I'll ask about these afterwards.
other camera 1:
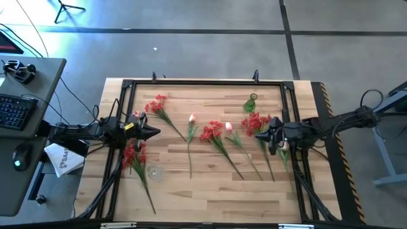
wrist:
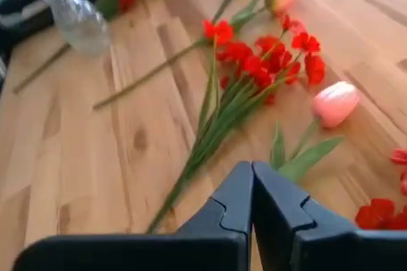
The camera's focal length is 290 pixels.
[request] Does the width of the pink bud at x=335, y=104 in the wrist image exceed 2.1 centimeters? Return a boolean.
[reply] True
